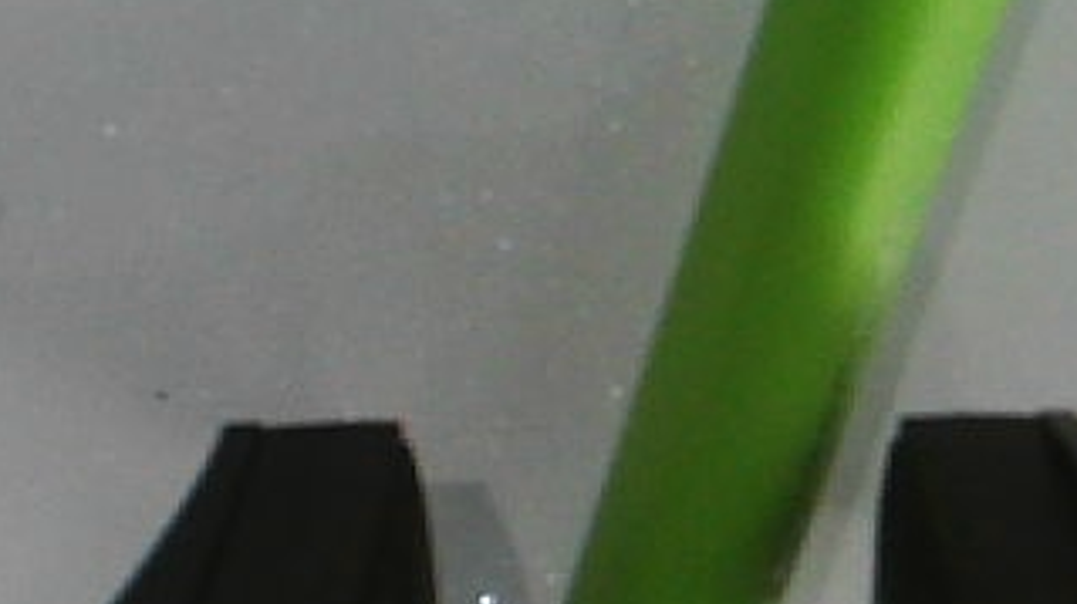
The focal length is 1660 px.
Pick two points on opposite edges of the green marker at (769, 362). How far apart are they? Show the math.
Physical size ≈ 1.4 cm
Edge pixels: (661, 326), (853, 390)
Size in the image = √((853 − 661)² + (390 − 326)²) = 202 px
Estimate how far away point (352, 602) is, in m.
0.09
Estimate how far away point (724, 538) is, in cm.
11.3
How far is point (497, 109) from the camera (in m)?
0.13
